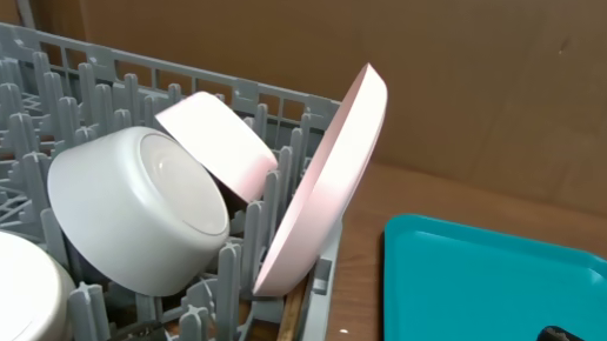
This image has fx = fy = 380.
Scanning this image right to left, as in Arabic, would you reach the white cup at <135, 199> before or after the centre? After
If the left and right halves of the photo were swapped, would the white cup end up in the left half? No
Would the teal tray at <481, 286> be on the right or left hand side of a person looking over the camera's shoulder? Right
